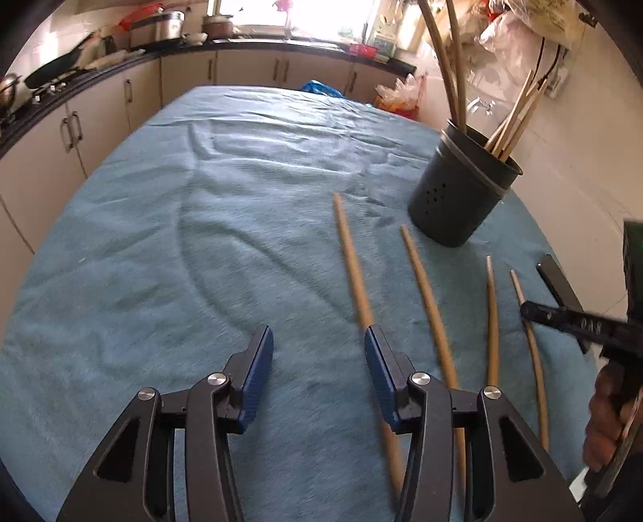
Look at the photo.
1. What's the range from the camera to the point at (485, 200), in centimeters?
16.8 cm
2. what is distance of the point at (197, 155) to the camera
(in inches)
8.5 in
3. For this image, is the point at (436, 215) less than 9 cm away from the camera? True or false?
false
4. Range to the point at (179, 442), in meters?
0.084 m
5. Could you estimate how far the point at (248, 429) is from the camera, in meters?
0.098 m
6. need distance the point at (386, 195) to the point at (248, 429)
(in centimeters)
23.2 cm
